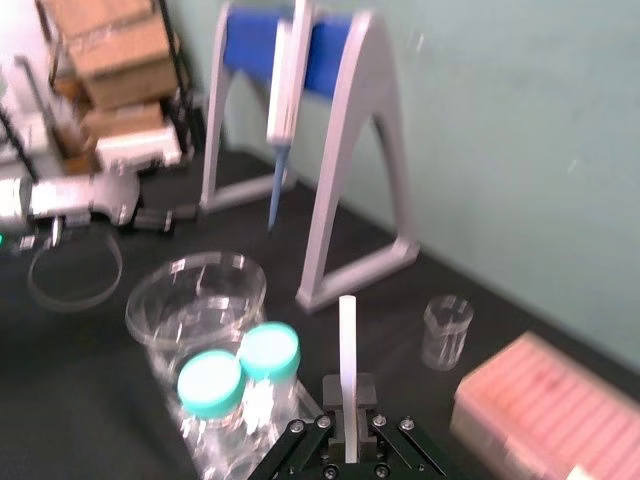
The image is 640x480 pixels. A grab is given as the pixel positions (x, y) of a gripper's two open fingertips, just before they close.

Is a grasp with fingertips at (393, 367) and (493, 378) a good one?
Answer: No

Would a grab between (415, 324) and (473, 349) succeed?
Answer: Yes

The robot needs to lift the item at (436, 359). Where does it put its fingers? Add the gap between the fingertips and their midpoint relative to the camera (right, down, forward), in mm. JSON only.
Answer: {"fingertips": [[410, 328], [478, 345]], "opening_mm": 60, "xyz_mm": [108, 82, 356]}

